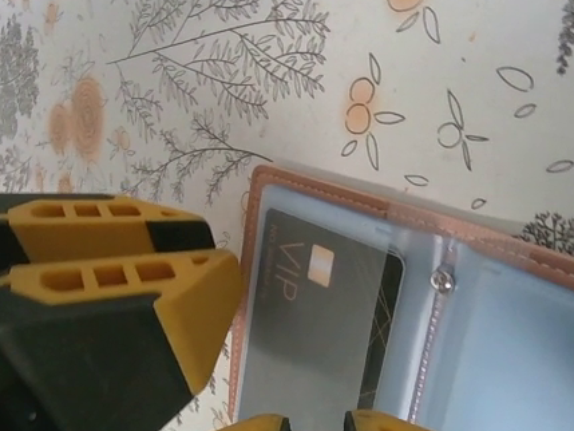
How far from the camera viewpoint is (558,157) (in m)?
0.116

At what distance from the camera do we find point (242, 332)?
0.673 feet

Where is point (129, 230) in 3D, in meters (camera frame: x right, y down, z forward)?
(-0.051, 0.005, 0.175)

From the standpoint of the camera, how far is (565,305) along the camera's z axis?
0.378 feet

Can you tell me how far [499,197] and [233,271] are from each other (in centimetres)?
8.0

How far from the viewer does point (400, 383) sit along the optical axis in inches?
5.89

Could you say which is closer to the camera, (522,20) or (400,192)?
(522,20)

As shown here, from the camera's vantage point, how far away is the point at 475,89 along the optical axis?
0.427 feet

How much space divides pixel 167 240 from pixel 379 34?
0.311 ft

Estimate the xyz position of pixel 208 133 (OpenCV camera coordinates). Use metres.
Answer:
(-0.031, -0.033, 0.216)

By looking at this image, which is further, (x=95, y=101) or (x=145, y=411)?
(x=95, y=101)

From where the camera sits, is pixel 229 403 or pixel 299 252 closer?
pixel 299 252

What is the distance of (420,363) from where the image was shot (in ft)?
0.474

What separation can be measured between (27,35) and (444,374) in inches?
13.84

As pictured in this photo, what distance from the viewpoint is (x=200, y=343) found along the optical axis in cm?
14.5

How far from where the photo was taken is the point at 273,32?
184mm

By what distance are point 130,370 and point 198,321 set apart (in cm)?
2.1
